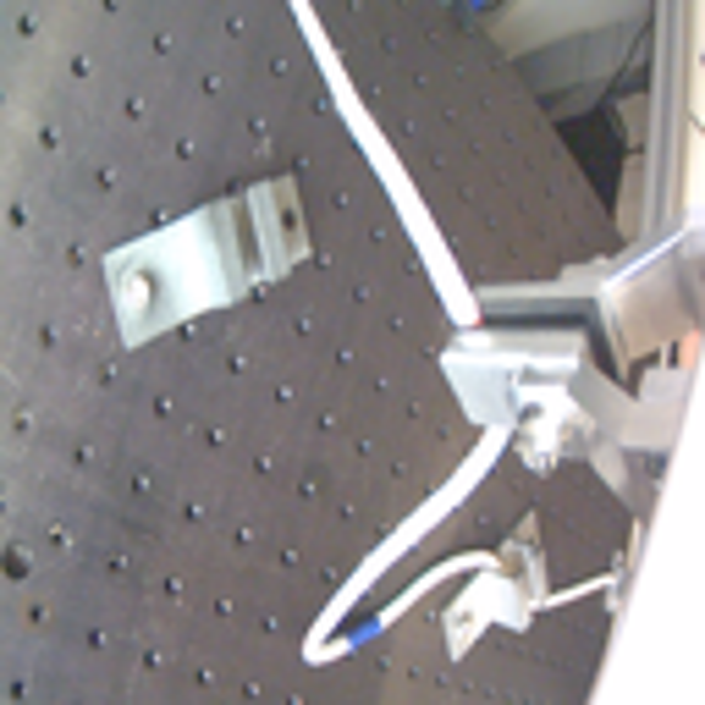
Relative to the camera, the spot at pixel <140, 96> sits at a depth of 21.2 centimeters.
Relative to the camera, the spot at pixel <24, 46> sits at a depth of 18.3 centimeters.
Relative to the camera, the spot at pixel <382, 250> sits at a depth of 28.8 centimeters.
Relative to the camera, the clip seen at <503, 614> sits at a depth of 32.8 centimeters.
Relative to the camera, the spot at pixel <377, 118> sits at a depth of 28.6 centimeters.
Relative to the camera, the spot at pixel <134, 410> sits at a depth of 21.4 centimeters.
